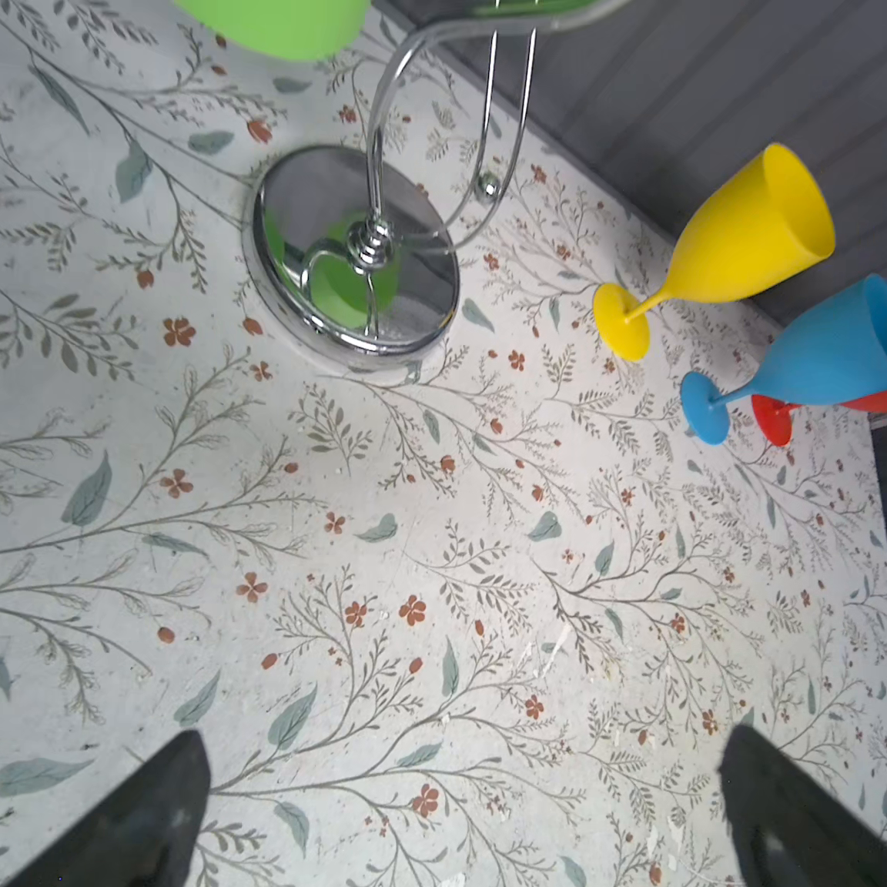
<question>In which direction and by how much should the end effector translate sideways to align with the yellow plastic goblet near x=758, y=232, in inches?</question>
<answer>8.1 in right</answer>
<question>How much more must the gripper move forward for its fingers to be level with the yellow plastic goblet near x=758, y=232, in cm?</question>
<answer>31.7 cm</answer>
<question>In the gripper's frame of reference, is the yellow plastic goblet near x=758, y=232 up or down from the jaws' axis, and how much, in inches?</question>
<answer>2.4 in up</answer>
